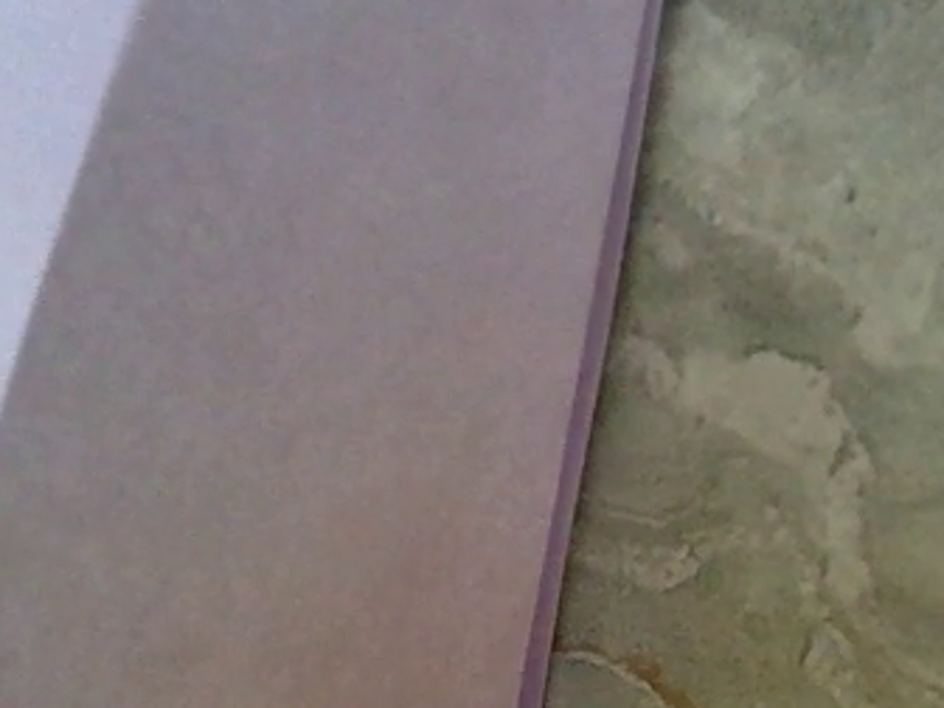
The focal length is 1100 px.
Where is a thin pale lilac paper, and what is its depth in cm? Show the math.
Position in the image: (248, 605)
Edge pixels: (19, 360), (560, 521)
Size in pixels = sqrt((560 - 19)^2 + (521 - 360)^2) = 564 px
Physical size: about 4.2 cm
Depth = focal length * physical size / size in pixels = 1100 * 4.2 / 564 = 8.2 cm
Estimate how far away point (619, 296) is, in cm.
7.9
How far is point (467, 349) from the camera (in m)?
0.083
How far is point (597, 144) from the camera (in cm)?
7.6
